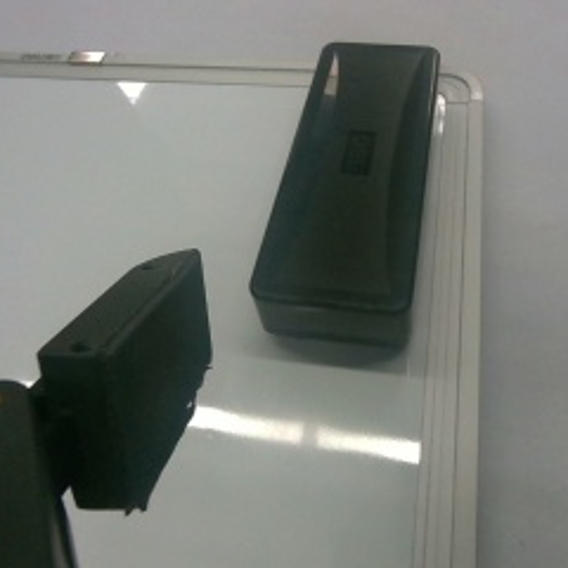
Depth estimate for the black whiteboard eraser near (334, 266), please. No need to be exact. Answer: 0.16 metres.
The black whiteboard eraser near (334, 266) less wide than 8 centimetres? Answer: Yes.
